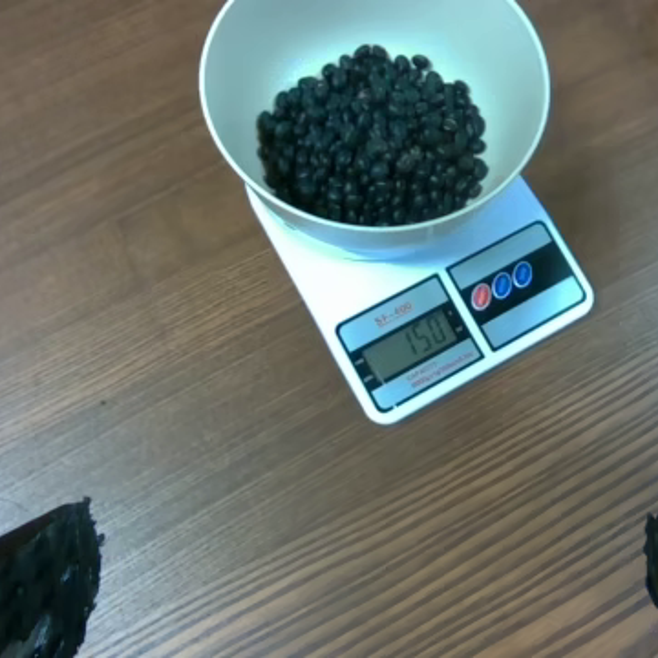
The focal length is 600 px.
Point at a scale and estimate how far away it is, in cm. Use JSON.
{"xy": [428, 317], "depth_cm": 33.5}
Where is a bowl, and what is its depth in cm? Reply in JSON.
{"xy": [278, 37], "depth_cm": 32.0}
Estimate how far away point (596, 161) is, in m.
0.392
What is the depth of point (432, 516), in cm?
32.5
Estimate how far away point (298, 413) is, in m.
0.336
